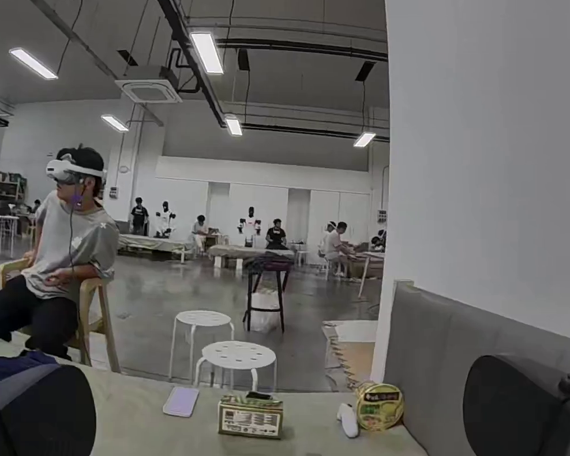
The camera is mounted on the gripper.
(1) distance from camera to the spot at (132,319)?
Solution: About 2.95 m.
(2) distance from camera to the spot at (285,14)?
Solution: About 5.73 m.
(3) distance from camera to the spot at (51,59)?
Solution: About 6.56 m.
